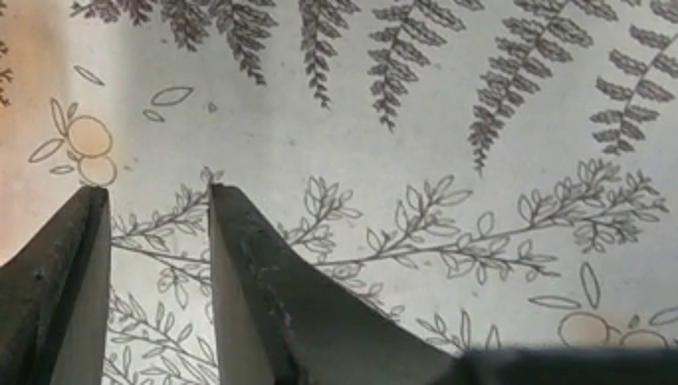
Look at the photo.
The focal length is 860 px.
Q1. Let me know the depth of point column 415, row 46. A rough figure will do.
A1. 158 mm

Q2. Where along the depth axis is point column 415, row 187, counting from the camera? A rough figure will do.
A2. 171 mm

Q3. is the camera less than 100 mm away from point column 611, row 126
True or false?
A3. false

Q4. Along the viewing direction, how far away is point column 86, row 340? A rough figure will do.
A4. 108 mm

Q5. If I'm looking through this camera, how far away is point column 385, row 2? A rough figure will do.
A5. 155 mm

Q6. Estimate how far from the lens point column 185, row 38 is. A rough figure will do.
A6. 163 mm

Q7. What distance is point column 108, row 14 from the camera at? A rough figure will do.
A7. 163 mm

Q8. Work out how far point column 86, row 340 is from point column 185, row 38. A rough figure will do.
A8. 74 mm

